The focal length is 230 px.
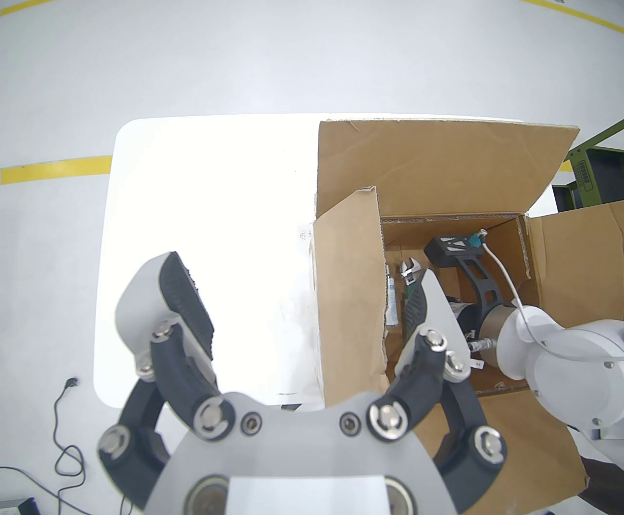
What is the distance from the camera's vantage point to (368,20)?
590mm

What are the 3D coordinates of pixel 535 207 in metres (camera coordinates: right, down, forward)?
(0.524, -0.117, 0.493)

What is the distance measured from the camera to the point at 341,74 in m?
0.550

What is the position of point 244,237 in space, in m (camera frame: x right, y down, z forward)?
(-0.116, -0.045, 0.468)

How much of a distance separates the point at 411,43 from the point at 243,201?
62.1 centimetres

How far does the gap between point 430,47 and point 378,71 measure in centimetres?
18.6

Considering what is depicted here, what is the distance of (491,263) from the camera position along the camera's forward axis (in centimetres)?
37.2

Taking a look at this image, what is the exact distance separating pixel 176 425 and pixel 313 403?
0.253m

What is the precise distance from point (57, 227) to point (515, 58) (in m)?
1.248

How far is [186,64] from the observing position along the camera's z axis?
545mm

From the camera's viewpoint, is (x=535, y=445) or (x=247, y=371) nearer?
(x=535, y=445)

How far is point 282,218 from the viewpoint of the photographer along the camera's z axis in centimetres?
47.7

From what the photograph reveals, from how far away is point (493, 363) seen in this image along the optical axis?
10.08 inches

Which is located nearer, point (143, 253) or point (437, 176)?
point (437, 176)

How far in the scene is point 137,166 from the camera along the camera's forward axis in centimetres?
48.5

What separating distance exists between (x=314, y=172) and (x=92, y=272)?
497mm

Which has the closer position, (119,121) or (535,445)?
(535,445)

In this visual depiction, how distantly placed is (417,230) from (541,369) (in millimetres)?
230

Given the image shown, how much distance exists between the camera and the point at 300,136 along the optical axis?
0.509m

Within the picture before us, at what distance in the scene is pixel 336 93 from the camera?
538 millimetres

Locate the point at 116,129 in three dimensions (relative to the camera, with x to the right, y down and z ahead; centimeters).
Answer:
(-42.6, -29.7, 50.3)
